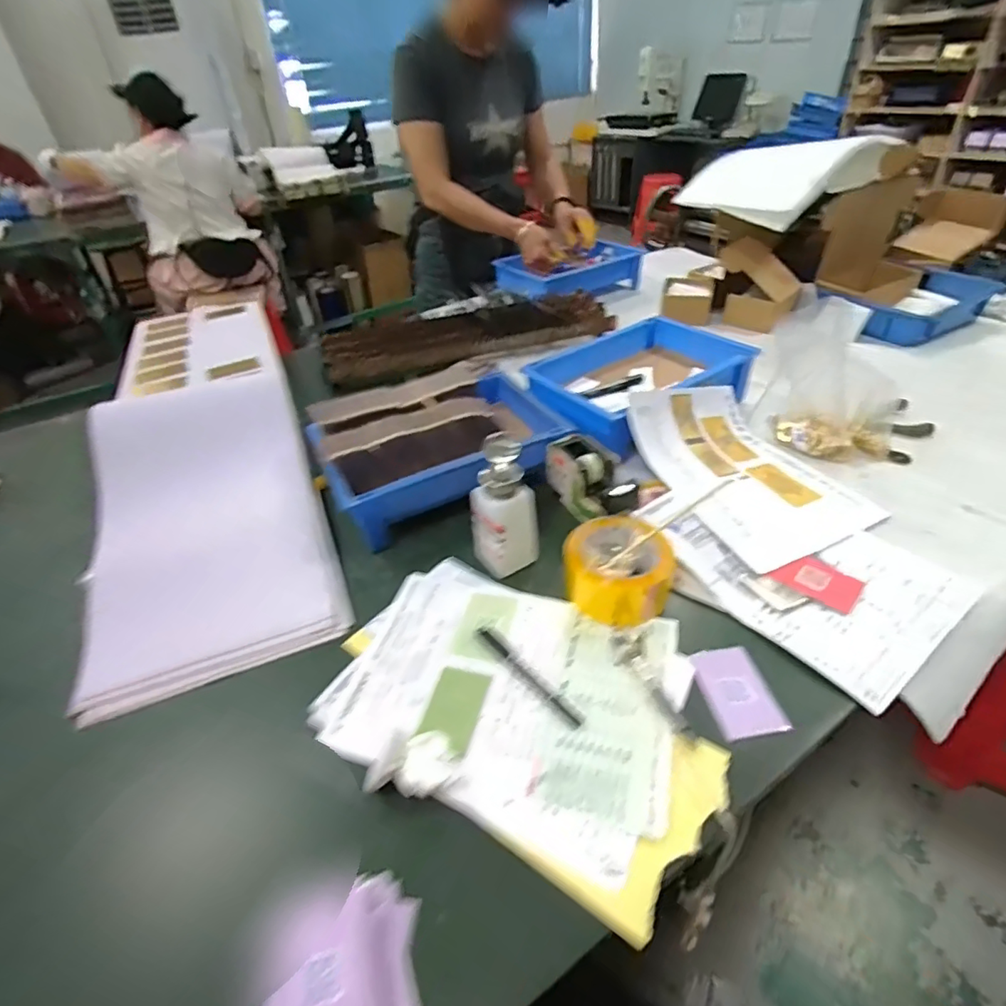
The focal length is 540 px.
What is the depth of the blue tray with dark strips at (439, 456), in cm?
72.7
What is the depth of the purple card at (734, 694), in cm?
49.3
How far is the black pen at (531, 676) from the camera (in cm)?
52.2
